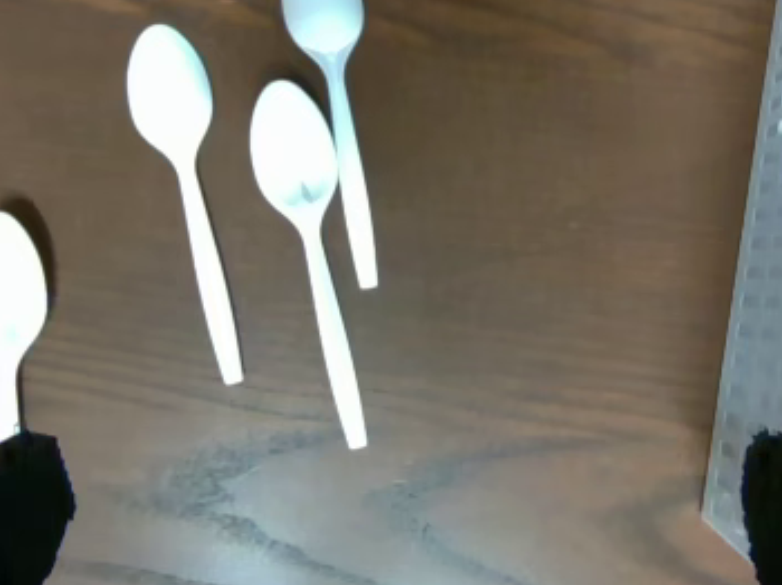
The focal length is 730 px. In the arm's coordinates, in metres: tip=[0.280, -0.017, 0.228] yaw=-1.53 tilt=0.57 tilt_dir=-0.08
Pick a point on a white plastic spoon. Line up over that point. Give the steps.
White plastic spoon: pixel (1, 269)
Going straight down, the gripper lands at: (351, 346)
Gap right in the image ≈ -0.158 m
Gap up in the image ≈ 0.032 m
Image right, in the arm's axes = (cos(yaw), sin(yaw)) = (cos(-1.53), sin(-1.53)) = (0.041, -0.999)
Image up, in the arm's axes = (-sin(yaw), cos(yaw)) = (0.999, 0.041)
Move = gap right × image right + gap up × image up = -0.158 × (0.041, -0.999) + 0.032 × (0.999, 0.041) = (0.025, 0.159) m
Goal = tip + move = (0.280, -0.017) + (0.025, 0.159) = (0.305, 0.142) m
Distance to move = √(0.025² + 0.159²) = 0.161 m
Lined up already (within 0.02 m)? 0.161 ≥ 0.02, so no
